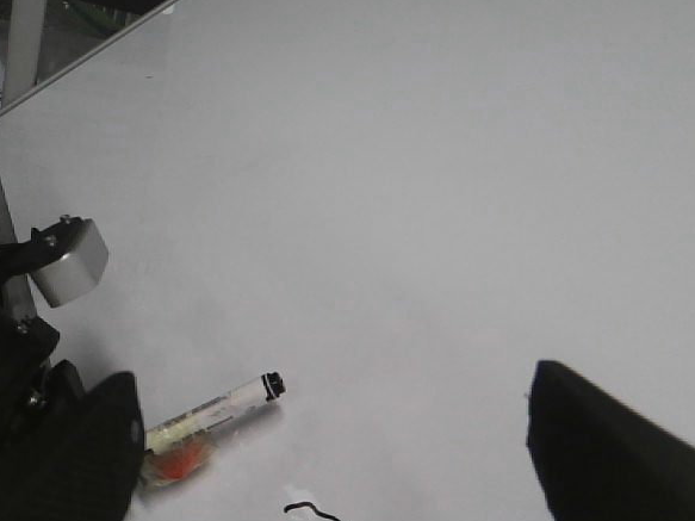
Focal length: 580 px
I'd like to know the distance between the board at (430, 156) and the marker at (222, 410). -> Approx. 0.240 m.
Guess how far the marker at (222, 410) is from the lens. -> Approx. 0.355 m.
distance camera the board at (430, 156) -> Approx. 0.448 m.
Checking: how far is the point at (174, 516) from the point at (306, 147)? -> Approx. 0.307 m.
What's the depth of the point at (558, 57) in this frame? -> Approx. 0.464 m.
